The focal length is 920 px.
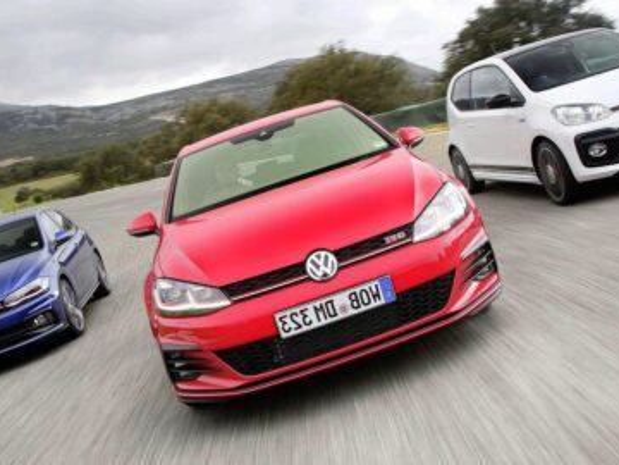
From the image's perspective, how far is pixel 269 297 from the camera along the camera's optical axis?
4.34 meters

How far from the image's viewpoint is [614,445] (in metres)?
3.20

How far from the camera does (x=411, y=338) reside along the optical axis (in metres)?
4.47

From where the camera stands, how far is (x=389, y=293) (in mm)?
4366

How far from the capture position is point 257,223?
4.88 m

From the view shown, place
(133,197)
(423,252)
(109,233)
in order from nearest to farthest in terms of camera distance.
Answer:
(423,252), (109,233), (133,197)

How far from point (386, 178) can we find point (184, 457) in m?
1.84

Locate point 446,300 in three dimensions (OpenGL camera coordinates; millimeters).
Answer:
(674, -335, -4533)

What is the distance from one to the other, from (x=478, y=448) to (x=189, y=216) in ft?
8.88

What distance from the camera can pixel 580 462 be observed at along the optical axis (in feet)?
10.2

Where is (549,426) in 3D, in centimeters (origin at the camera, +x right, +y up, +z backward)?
(92, -74, -352)

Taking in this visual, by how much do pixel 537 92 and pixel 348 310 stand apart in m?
5.23

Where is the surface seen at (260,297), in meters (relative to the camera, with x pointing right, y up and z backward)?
(-0.23, -0.30, -4.36)

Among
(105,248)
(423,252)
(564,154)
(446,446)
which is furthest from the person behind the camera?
(105,248)

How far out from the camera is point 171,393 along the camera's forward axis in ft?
18.3

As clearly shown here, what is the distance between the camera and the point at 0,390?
7338 millimetres

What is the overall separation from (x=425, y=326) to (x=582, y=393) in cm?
91

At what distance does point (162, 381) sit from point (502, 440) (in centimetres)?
296

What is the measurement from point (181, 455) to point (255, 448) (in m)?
0.40

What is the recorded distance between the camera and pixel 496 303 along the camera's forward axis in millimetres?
5675

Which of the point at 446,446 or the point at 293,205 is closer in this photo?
the point at 446,446

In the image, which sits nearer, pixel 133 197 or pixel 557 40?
pixel 557 40
